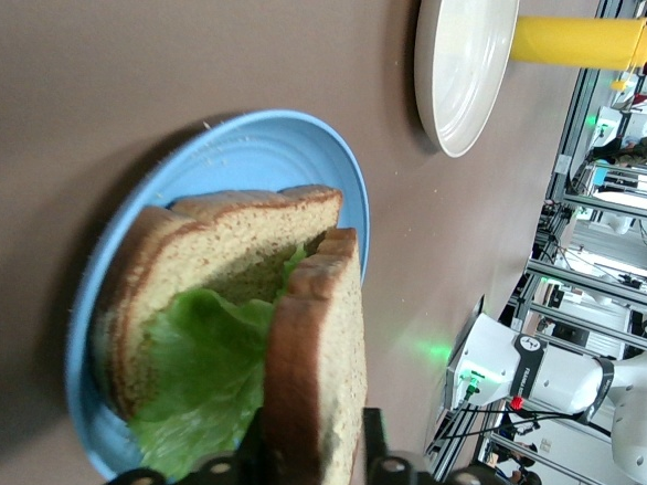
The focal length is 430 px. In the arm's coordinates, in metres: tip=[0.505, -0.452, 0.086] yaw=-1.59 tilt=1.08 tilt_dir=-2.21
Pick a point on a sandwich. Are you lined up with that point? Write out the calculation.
Sandwich: at (227, 312)
Where the gripper would land if lowered straight down: (212, 369)
Offset right in the image ≈ 0.016 m
Offset up in the image ≈ 0.022 m
Image right, in the arm's axes = (cos(yaw), sin(yaw)) = (cos(-1.59), sin(-1.59)) = (-0.019, -1.000)
Image up, in the arm's axes = (-sin(yaw), cos(yaw)) = (1.000, -0.019)
Move = offset right × image right + offset up × image up = 0.016 × (-0.019, -1.000) + 0.022 × (1.000, -0.019) = (0.022, -0.016) m
Target = tip + move = (0.505, -0.452) + (0.022, -0.016) = (0.527, -0.468) m
Length of the move = √(0.022² + (-0.016)²) = 0.027 m
Lined up (within 0.02 m)? 0.027 ≥ 0.02, so no
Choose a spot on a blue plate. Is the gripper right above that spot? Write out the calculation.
Blue plate: at (267, 149)
Where the gripper would land if lowered straight down: (212, 369)
Offset right in the image ≈ 0.085 m
Offset up in the image ≈ 0.069 m
Image right, in the arm's axes = (cos(yaw), sin(yaw)) = (cos(-1.59), sin(-1.59)) = (-0.019, -1.000)
Image up, in the arm's axes = (-sin(yaw), cos(yaw)) = (1.000, -0.019)
Move = offset right × image right + offset up × image up = 0.085 × (-0.019, -1.000) + 0.069 × (1.000, -0.019) = (0.067, -0.086) m
Target = tip + move = (0.505, -0.452) + (0.067, -0.086) = (0.572, -0.538) m
Length of the move = √(0.067² + (-0.086)²) = 0.109 m
Lined up (within 0.02 m)? 0.109 ≥ 0.02, so no
